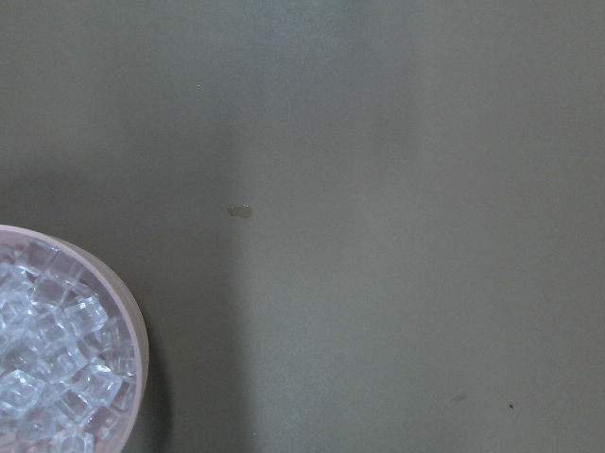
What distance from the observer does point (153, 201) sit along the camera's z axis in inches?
15.06

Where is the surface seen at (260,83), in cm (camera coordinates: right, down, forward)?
(-3.8, -12.4, 38.3)

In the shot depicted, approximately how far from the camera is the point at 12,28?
0.378m

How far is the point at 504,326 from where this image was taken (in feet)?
1.282

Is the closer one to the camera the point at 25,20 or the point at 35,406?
the point at 35,406

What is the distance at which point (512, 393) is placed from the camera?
1.285ft

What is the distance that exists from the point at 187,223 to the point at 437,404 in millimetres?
274

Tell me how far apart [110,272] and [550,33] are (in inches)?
16.56

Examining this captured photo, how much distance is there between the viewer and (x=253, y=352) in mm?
387

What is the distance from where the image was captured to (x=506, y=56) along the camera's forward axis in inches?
15.21

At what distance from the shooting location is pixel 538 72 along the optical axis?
1.270ft

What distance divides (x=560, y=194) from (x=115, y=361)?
399 millimetres

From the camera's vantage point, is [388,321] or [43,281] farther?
[388,321]

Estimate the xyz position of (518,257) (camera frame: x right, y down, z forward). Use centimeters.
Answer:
(19.2, 2.9, 39.0)

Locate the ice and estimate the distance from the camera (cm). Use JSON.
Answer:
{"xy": [53, 369], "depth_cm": 32.4}

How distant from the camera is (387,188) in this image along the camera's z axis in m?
0.386

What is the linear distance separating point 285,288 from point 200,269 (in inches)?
2.98
